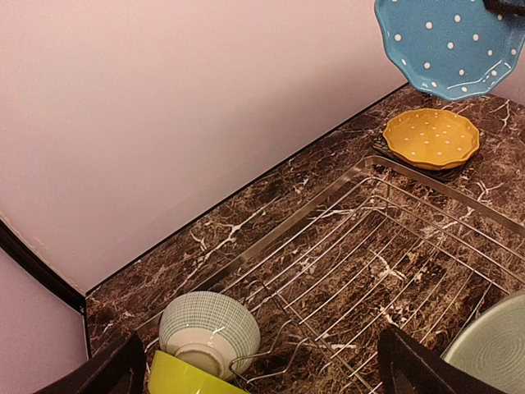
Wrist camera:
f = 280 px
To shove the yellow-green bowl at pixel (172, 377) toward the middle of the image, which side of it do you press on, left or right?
Left.

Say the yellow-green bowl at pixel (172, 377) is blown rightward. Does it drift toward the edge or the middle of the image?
The middle.

